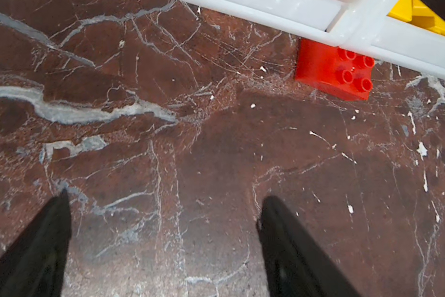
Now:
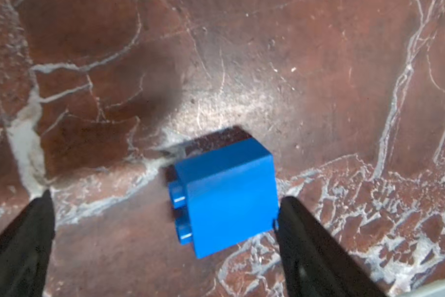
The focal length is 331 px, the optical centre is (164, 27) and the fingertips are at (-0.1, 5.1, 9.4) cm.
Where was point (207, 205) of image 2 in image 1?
out of view
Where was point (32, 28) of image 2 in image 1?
[189, 250]
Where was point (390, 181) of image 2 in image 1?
out of view
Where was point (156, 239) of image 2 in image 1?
out of view
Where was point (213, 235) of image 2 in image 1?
out of view
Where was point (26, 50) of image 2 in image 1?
[184, 266]
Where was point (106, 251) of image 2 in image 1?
out of view
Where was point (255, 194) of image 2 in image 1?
out of view
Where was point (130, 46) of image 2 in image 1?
[242, 267]
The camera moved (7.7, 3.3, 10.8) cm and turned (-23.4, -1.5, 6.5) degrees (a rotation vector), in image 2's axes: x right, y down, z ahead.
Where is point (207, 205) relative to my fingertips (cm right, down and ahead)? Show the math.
In image 1: out of view, so can't triangulate
Depth by eye: about 13.0 cm
Right of the camera: about 1.7 cm
Down from the camera: about 6.5 cm
From the fingertips = (right, down, depth) - fingertips = (1.7, 6.5, 13.0) - (-0.1, 5.1, 9.4) = (1.8, 1.4, 3.6) cm
Between the fingers? no
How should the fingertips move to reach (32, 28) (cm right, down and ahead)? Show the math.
In image 1: (189, 250)
Lens distortion: small
Without the rotation = (189, 250) rotated by (23.4, 1.5, -6.5) degrees = (208, 85)
Shift in x = 208 - 32 = 176 px
Pixels from centre = 208 - 164 = 44 px
Depth = (focal length * move right - pixels from centre * move ahead) / shift = (331 * 7.7 - 44 * 10.8) / 176 = (2548.7 - 475.2) / 176 = 2073.5 / 176 = 11.8 cm
Right of the camera = (x - centre x) * depth / focal length = (32 - 164) * 11.8 / 331 = -4.7 cm
Down from the camera = (y - centre y) * depth / focal length = (28 - 27) * 11.8 / 331 = 0.0 cm
From the fingertips = (right, down, depth) - fingertips = (-4.7, 0.0, 11.8) - (-0.1, 5.1, 9.4) = (-4.6, -5.1, 2.4) cm
Between the fingers? no
